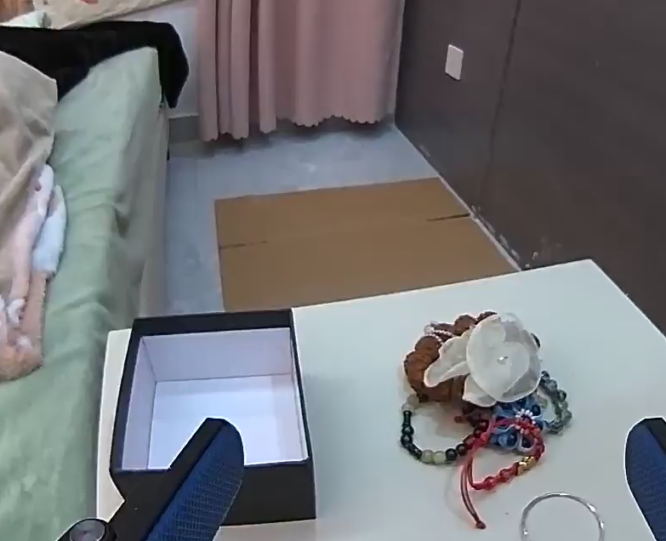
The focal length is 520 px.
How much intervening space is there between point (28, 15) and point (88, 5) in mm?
276

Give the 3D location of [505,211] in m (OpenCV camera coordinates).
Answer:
(0.424, -0.148, 1.240)

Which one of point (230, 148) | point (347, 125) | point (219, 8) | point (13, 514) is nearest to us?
point (13, 514)

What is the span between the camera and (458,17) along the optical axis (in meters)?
1.322

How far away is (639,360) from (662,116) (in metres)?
0.555

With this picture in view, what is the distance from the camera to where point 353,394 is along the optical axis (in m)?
0.348

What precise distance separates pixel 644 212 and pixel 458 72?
767 millimetres

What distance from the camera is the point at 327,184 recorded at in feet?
5.013

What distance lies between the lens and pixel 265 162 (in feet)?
5.421

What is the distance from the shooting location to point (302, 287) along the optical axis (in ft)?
3.778

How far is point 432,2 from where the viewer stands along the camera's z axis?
1.464 meters

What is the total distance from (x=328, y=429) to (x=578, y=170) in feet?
2.765

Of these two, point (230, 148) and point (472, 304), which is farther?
point (230, 148)

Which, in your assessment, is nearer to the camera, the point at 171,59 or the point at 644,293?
the point at 644,293

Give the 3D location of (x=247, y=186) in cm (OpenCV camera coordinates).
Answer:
(-25.6, -24.3, 151.6)

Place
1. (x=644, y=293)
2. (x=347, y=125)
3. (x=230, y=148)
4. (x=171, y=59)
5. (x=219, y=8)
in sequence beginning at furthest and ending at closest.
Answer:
(x=347, y=125) → (x=230, y=148) → (x=219, y=8) → (x=171, y=59) → (x=644, y=293)

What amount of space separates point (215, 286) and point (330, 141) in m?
0.839

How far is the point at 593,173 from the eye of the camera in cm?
89.7

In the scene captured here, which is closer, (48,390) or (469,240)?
(48,390)

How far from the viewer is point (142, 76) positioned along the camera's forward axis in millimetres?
1012

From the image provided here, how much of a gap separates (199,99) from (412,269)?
915 mm

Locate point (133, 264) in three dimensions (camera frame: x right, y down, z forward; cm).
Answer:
(-26.9, -0.9, 67.0)

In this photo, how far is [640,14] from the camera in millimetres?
701
